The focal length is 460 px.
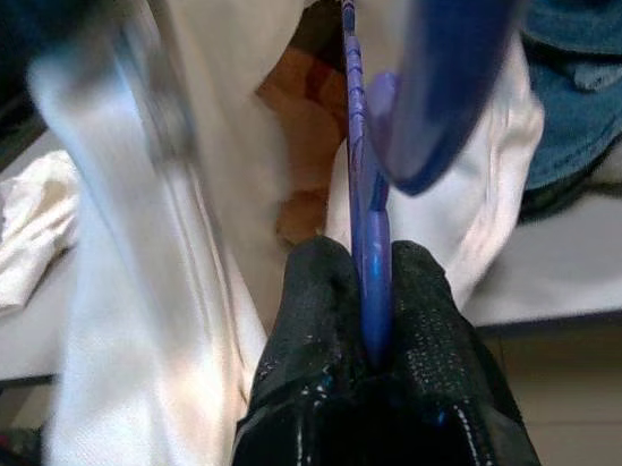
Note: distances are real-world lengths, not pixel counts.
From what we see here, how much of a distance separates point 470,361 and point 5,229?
2.184 ft

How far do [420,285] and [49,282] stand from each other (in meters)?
0.57

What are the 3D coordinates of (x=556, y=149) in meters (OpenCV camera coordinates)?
(0.148, -0.050, 0.268)

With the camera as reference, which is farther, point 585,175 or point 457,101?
point 585,175

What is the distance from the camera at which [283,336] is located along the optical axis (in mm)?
67

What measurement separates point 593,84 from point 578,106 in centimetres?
1.7

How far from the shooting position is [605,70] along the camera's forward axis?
0.27 metres

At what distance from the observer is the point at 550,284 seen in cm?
27.6

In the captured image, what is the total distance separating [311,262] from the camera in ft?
0.26

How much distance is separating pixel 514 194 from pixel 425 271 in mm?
180

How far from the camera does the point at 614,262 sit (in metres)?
0.27

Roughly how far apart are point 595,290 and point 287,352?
0.856ft

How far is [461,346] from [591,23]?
31.1cm

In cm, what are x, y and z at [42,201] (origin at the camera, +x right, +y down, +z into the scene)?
(-34.0, -4.0, 59.3)

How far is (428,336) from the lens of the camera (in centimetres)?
6.4

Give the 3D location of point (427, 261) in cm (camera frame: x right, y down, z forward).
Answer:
(2.0, 0.5, 8.0)

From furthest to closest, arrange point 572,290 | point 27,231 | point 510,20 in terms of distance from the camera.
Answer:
point 27,231 > point 572,290 > point 510,20

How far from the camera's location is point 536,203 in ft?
0.96

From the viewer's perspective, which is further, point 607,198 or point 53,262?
point 53,262

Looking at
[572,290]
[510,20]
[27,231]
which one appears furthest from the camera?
[27,231]

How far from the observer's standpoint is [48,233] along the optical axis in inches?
21.96

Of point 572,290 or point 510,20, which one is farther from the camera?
point 572,290

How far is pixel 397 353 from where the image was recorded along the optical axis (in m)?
0.06
